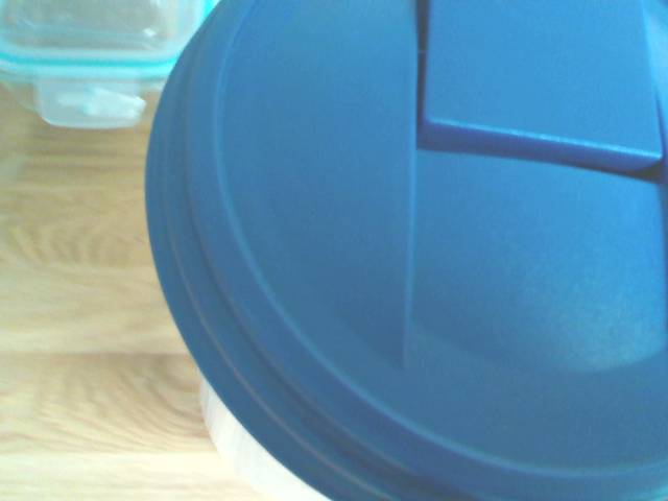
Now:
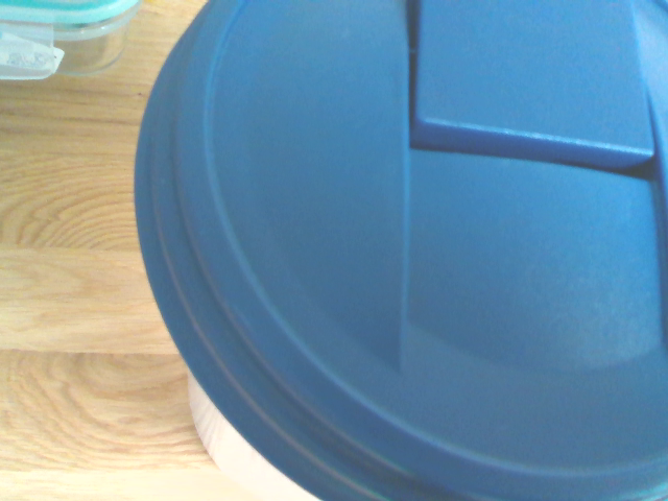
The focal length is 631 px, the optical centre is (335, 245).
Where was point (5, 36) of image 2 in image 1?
[96, 91]
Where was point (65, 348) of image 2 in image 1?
[150, 350]
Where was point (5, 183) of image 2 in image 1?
[97, 213]
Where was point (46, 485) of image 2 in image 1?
[137, 466]
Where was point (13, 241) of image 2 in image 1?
[104, 261]
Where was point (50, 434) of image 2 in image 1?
[139, 423]
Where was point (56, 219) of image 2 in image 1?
[140, 242]
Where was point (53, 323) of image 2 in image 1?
[140, 329]
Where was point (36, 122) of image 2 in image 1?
[120, 161]
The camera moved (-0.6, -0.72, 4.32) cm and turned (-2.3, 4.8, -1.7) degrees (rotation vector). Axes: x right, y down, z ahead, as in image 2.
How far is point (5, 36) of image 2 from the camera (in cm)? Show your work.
Same point in image 1: (96, 91)
Lens distortion: small
With the camera's turn undone = (96, 91) rotated by (2.3, -4.8, 1.7) degrees = (36, 50)
Disparity in x = 36 - 5 = 31 px
Pixels from centre = 36 - 335 = -299 px
Depth = (focal length × move right - pixels from centre × move ahead) / disparity = (631 × (-0.6) - (-299) × 4.32) / 31 = (-378.6 - (-1291.68)) / 31 = 913.08 / 31 = 29.5 cm
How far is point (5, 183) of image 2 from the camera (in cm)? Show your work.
Same point in image 1: (97, 213)
Lens distortion: small
With the camera's turn undone = (97, 213) rotated by (2.3, -4.8, 1.7) degrees = (35, 178)
Disparity in x = 35 - 5 = 30 px
Pixels from centre = 35 - 335 = -300 px
Depth = (focal length × move right - pixels from centre × move ahead) / disparity = (631 × (-0.6) - (-300) × 4.32) / 30 = (-378.6 - (-1296)) / 30 = 917.4 / 30 = 30.6 cm
